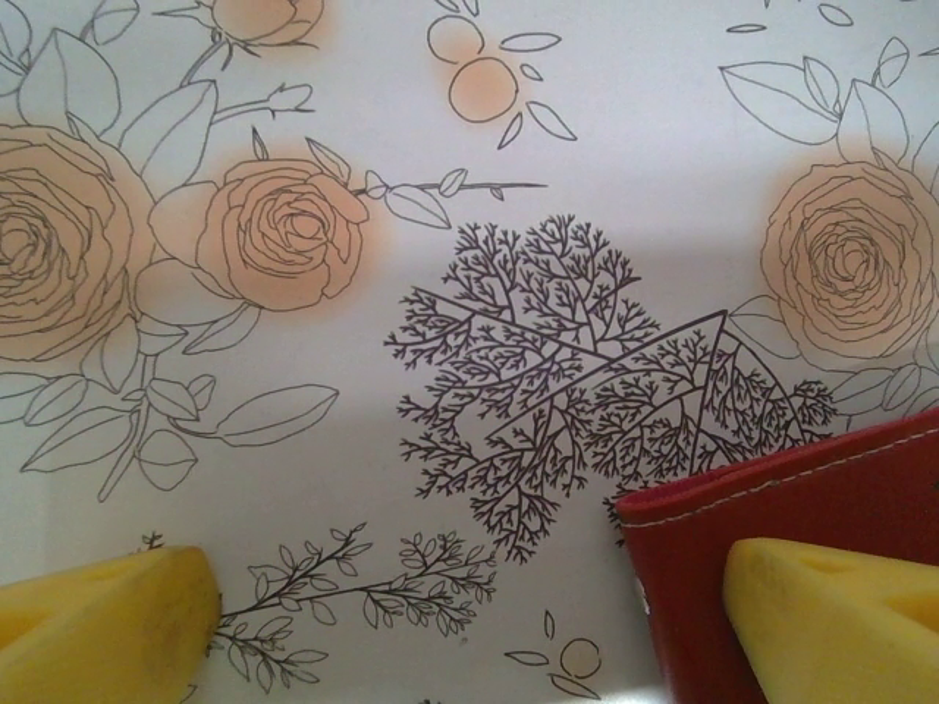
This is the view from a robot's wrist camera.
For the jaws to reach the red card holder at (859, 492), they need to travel 0.061 metres to the right, 0.011 metres up and 0.005 metres forward.
